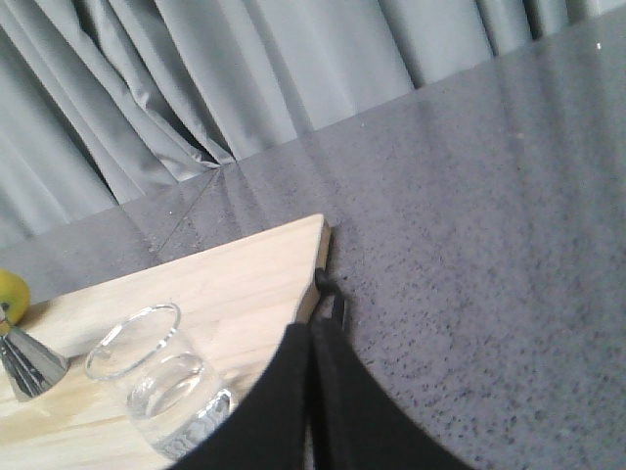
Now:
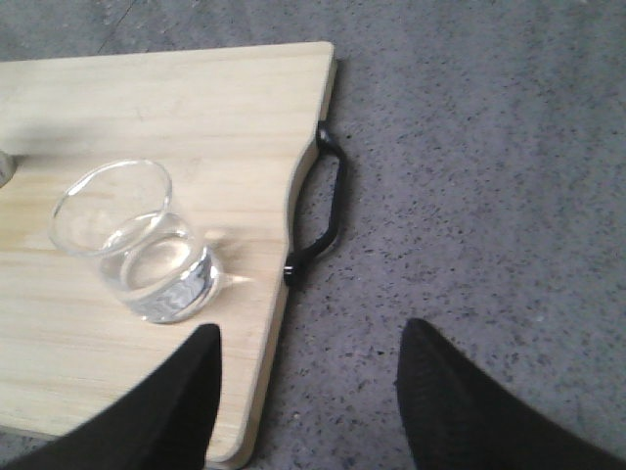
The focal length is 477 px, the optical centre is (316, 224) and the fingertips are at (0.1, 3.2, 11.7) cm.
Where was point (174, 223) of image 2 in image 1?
[191, 363]
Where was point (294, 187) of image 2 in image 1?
[299, 322]
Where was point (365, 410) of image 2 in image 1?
out of view
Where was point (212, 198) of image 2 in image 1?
[229, 347]
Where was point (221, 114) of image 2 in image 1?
[237, 283]
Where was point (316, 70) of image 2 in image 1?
[311, 234]
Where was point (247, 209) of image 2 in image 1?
[258, 347]
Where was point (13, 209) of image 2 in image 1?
[64, 398]
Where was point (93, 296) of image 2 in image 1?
[127, 451]
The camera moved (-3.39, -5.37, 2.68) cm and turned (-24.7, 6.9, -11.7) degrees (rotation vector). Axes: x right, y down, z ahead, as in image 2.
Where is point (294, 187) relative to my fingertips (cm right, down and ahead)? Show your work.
Same point in image 1: (299, 322)
Lens distortion: small
Without the rotation = (299, 322) rotated by (24.7, -6.9, 11.7) degrees = (242, 102)
Disparity in y = 102 − 187 = -85 px
Pixels from centre = 102 − 224 = -122 px
Depth = (focal length × move down − pixels from centre × move ahead) / disparity = (477 × (-5.37) − (-122) × 2.68) / (-85) = (-2561.49 − (-326.96)) / (-85) = -2234.53 / (-85) = 26.3 cm
Right of the camera = (x − centre x) × depth / focal length = (294 − 316) × 26.3 / 477 = -1.2 cm
Down from the camera = (y − centre y) × depth / focal length = (187 − 224) × 26.3 / 477 = -2.0 cm
Offset = (right, down, depth) − fingertips = (-1.2, -2.0, 26.3) − (0.1, 3.2, 11.7) = (-1.3, -5.2, 14.6) cm
Is that point where the fingertips would close? no
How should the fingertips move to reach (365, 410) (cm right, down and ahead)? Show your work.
Same point in image 1: out of view, so can't triangulate
Depth ≈ 19.4 cm
Right of the camera = (x − centre x) × depth / focal length = (365 − 316) × 19.4 / 477 = 2.0 cm
Down from the camera = (y − centre y) × depth / focal length = (410 − 224) × 19.4 / 477 = 7.6 cm
Offset = (right, down, depth) − fingertips = (2.0, 7.6, 19.4) − (0.1, 3.2, 11.7) = (1.9, 4.4, 7.7) cm
Is that point where the fingertips would close? no
